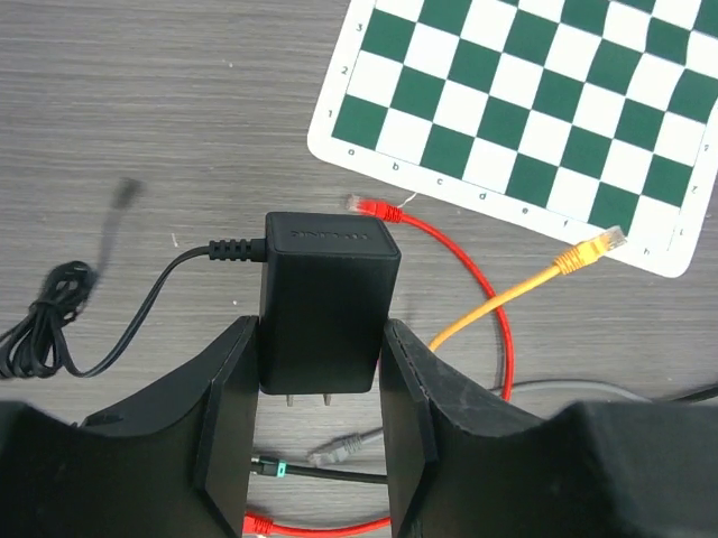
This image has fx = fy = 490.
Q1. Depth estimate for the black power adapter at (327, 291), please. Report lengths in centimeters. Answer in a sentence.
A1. The black power adapter at (327, 291) has a depth from the camera of 12.6 cm.

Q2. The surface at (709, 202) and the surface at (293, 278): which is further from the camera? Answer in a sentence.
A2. Seen from the camera, of the surface at (709, 202) and the surface at (293, 278) the further one is the surface at (709, 202).

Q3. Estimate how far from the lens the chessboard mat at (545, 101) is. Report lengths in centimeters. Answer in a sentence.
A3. The scene depth at the chessboard mat at (545, 101) is 40.7 cm.

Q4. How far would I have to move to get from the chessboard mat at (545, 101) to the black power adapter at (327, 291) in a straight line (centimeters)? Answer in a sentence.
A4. In the real scene, the chessboard mat at (545, 101) and the black power adapter at (327, 291) are separated by 35.4 cm, point to point.

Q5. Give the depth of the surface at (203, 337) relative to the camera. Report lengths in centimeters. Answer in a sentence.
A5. The surface at (203, 337) appears at a camera distance of 37.0 cm.

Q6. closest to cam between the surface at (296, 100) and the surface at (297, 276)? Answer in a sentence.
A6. Out of the surface at (296, 100) and the surface at (297, 276), closest to the camera is the surface at (297, 276).

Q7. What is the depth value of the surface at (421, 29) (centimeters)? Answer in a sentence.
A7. The camera is separated from the surface at (421, 29) by 39.4 cm.

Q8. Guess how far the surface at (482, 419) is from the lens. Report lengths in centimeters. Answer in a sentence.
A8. From the lens, the surface at (482, 419) is about 7.3 cm away.

